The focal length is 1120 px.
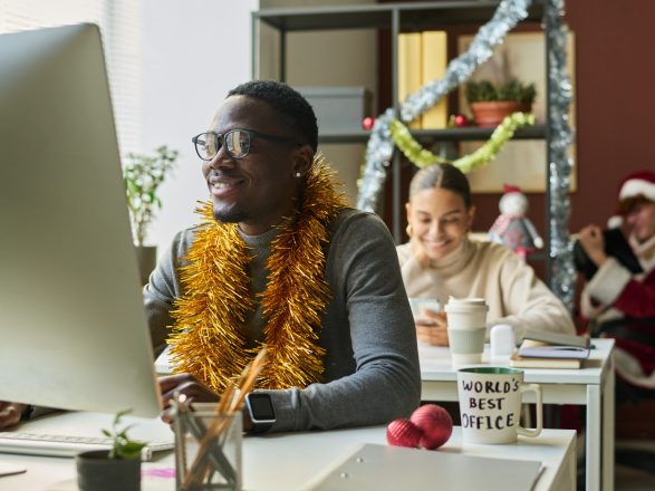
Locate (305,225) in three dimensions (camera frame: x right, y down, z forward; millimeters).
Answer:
(-37, -33, 1879)

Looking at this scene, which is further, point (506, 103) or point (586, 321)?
point (586, 321)

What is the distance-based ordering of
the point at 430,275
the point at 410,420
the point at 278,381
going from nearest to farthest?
the point at 410,420, the point at 278,381, the point at 430,275

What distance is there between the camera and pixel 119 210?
96 cm

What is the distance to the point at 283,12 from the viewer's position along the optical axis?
410cm

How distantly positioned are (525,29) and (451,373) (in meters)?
3.31

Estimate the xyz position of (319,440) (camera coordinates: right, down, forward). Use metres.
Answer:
(-0.01, 0.26, 1.51)

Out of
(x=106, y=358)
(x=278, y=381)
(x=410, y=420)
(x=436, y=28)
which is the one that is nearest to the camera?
(x=106, y=358)

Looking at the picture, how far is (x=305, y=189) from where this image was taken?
6.35 ft

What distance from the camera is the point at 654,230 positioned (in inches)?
188

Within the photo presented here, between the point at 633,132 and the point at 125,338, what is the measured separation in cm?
473

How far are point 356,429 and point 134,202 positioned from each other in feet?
6.95

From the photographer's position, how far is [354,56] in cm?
524

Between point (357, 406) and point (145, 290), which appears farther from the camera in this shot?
point (145, 290)

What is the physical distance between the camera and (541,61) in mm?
5337

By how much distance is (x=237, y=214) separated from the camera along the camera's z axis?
1.81m

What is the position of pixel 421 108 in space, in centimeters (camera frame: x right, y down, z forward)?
(35, -52, 422)

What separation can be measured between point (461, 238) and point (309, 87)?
1.19 metres

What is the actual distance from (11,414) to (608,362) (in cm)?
173

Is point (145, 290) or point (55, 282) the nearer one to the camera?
point (55, 282)

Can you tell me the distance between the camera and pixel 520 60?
5.38 metres

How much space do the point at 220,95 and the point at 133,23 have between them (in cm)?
39

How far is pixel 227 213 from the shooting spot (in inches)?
70.8
